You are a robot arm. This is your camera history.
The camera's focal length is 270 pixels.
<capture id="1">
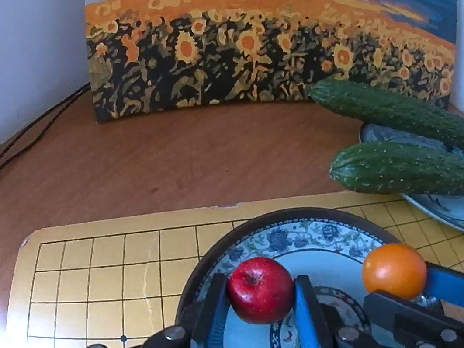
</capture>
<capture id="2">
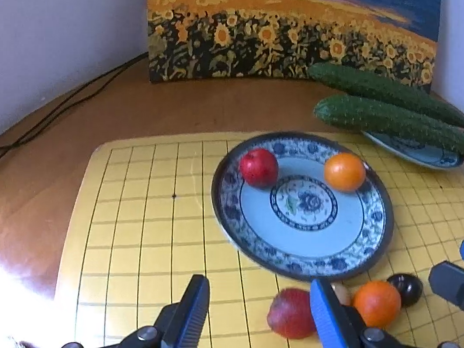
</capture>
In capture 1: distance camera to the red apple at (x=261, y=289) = 0.106m
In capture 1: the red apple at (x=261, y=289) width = 0.029m
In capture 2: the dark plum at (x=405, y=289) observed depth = 0.153m
